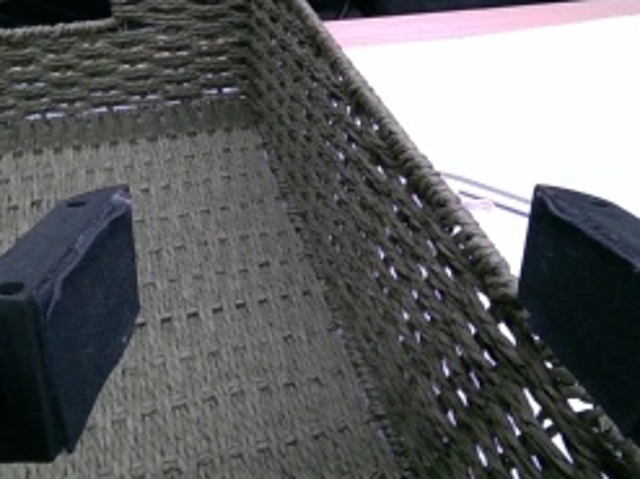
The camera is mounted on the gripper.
In this image, the depth of the spot at pixel x=216, y=76 is roughly 38.7 cm.
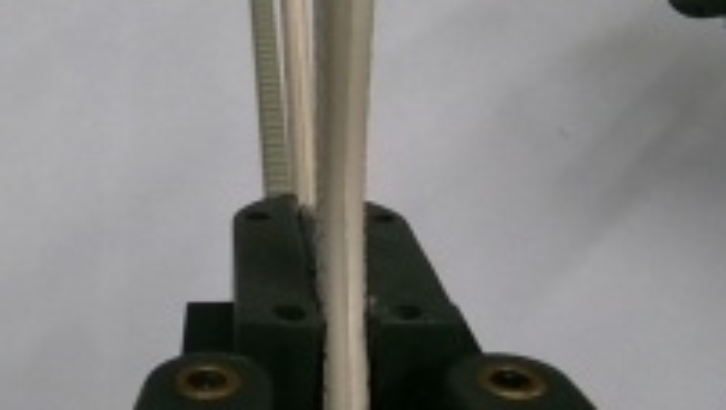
In this image, the depth of the spot at pixel x=594, y=170 is roughly 35.9 cm.
